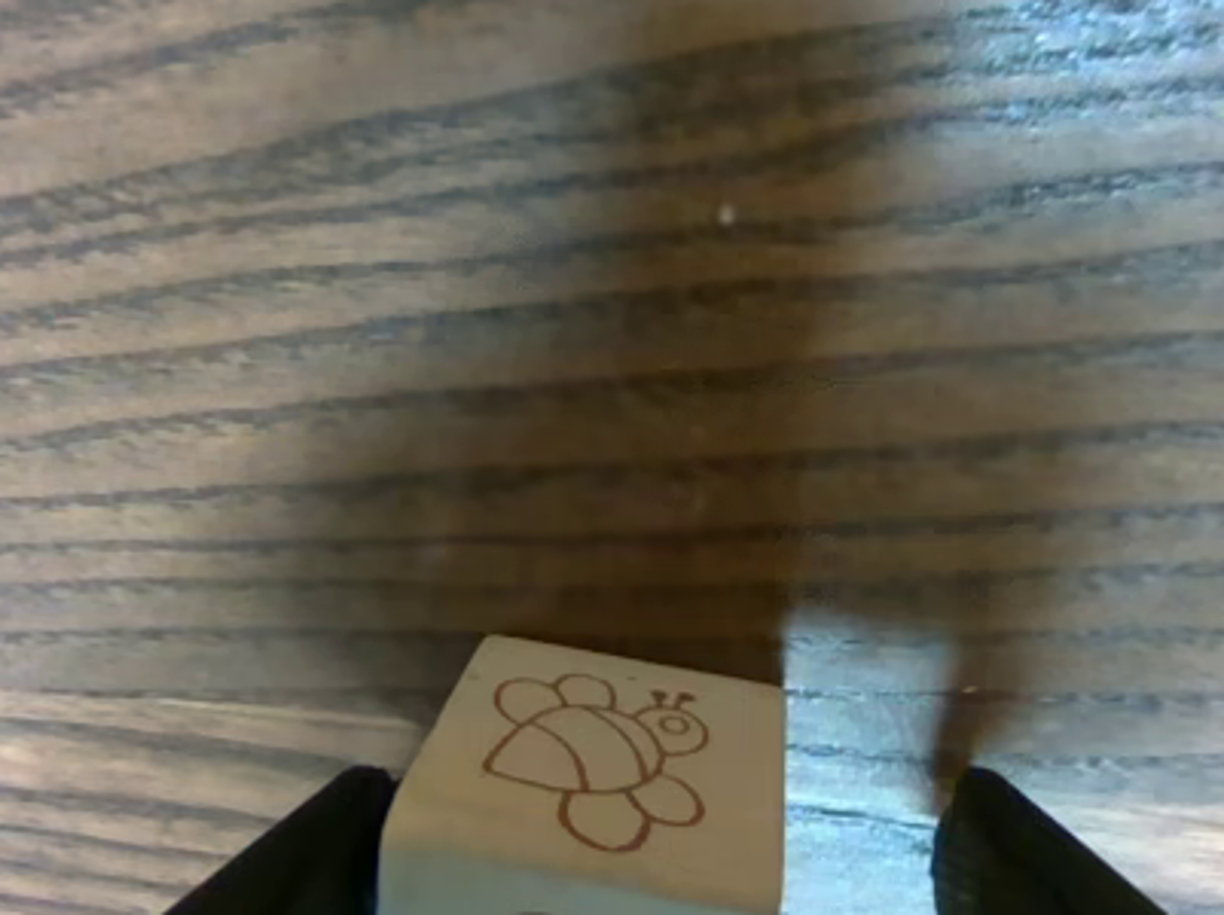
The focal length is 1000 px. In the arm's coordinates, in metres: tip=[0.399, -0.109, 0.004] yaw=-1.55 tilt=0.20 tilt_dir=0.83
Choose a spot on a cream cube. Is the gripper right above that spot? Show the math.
Cream cube: at (584, 834)
Spot straight below the gripper: (635, 825)
Offset right in the image ~ -0.002 m
Offset up in the image ~ 0.011 m
Image right, in the arm's axes = (cos(yaw), sin(yaw)) = (cos(-1.55), sin(-1.55)) = (0.021, -1.000)
Image up, in the arm's axes = (-sin(yaw), cos(yaw)) = (1.000, 0.021)
Move = offset right * image right + offset up * image up = -0.002 * (0.021, -1.000) + 0.011 * (1.000, 0.021) = (0.011, 0.002) m
Goal = tip + move = (0.399, -0.109) + (0.011, 0.002) = (0.410, -0.107) m
Distance to move = sqrt(0.011**2 + 0.002**2) = 0.011 m
Lined up (within 0.02 m)? 0.011 < 0.02, so yes
